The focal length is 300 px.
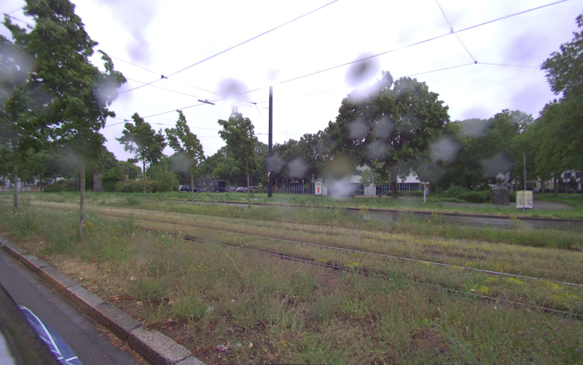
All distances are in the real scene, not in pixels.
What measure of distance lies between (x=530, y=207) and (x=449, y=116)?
1429 centimetres

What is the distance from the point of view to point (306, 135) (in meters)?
46.5

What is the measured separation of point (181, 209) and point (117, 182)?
1387 inches

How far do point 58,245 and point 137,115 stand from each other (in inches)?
824

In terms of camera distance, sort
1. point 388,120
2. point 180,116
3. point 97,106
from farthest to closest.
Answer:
1. point 388,120
2. point 180,116
3. point 97,106

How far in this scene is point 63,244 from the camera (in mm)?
6063

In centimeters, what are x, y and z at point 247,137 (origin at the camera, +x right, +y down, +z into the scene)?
(-227, -250, 1755)

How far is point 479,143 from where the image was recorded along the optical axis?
152 ft

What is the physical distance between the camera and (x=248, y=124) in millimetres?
17725

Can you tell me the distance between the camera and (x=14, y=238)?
7.78m

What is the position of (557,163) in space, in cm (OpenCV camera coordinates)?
(2912, -190, 3267)

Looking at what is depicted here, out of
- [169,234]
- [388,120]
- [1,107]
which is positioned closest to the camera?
[169,234]

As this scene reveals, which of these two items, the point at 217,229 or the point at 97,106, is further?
the point at 217,229

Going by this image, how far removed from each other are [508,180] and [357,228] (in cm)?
2772

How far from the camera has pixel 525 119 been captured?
206 feet

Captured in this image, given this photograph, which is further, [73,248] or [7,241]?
[7,241]

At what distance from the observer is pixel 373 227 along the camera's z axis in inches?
422

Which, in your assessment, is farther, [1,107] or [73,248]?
[1,107]

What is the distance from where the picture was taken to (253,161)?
57.8ft

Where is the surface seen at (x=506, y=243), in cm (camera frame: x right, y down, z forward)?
(576, 157, 795)

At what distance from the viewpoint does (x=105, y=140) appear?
743 centimetres

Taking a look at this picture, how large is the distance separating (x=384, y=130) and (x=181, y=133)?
1724 cm

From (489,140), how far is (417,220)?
44409 mm
